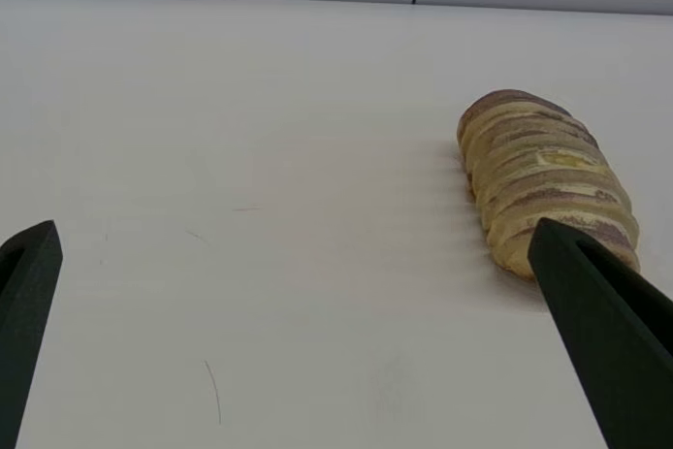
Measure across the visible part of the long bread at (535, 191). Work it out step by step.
Actual size ≈ 6.6 cm
Edges: (477, 212), (609, 165)
Apparent size = sqrt((609 - 477)^2 + (212 - 165)^2) = 140 px
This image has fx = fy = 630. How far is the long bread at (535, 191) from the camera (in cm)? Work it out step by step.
Distance = focal length * actual size / apparent size = 630 * 6.6 / 140 = 29.7 cm
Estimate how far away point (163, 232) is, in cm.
32.2
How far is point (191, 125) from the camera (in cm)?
40.5
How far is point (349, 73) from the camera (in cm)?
47.4
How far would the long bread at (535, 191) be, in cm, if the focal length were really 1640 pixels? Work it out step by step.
Distance = focal length * actual size / apparent size = 1640 * 6.6 / 140 = 77.3 cm
